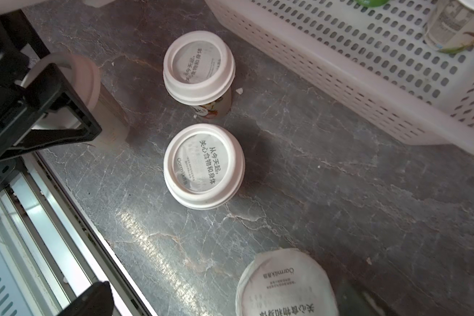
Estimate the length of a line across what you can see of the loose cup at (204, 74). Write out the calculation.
Real span ≈ 6.8 cm
Opposite edges: (162, 69), (234, 78)
Apparent span = √((234 − 162)² + (78 − 69)²) = 73 px
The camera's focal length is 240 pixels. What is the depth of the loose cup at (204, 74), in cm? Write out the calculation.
Depth = focal length × real span ÷ apparent span = 240 × 6.8 ÷ 73 = 22.4 cm
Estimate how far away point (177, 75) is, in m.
0.24
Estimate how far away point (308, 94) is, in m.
0.29
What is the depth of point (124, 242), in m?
0.28
